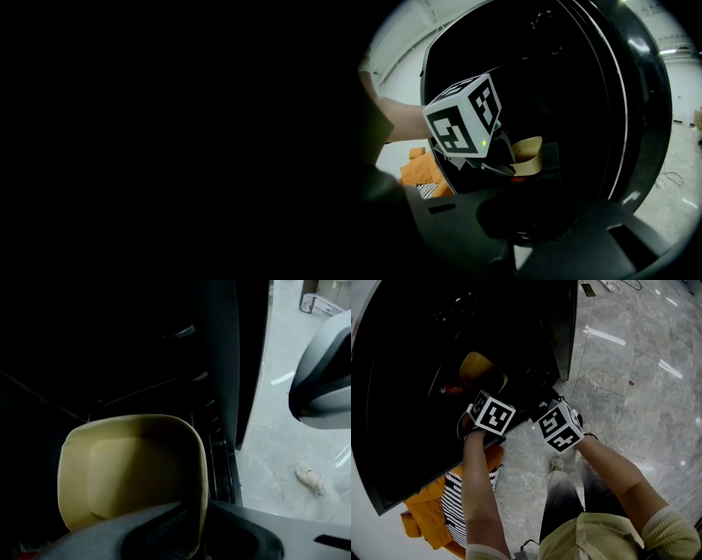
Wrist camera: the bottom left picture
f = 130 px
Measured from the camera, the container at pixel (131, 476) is 13.6 cm away.
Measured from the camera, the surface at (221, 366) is 17.5 cm away.
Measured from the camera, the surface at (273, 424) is 63.5 cm away.
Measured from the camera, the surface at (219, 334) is 13.3 cm away.
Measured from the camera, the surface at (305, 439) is 51.4 cm away.
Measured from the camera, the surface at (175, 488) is 12.0 cm away.
